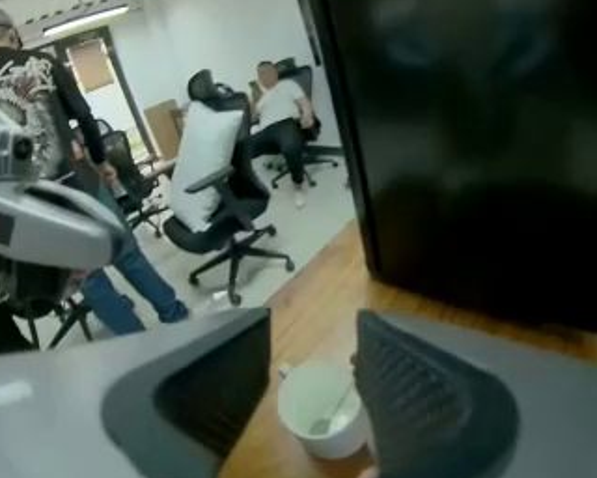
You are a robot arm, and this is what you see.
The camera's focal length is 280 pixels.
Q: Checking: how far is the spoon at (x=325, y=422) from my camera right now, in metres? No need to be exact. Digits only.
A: 0.24
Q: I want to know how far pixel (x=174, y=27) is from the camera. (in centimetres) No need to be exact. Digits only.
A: 328
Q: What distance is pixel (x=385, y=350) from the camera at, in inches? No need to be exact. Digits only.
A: 4
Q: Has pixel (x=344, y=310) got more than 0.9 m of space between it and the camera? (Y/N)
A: N.
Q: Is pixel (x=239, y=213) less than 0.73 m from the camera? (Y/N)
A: N.
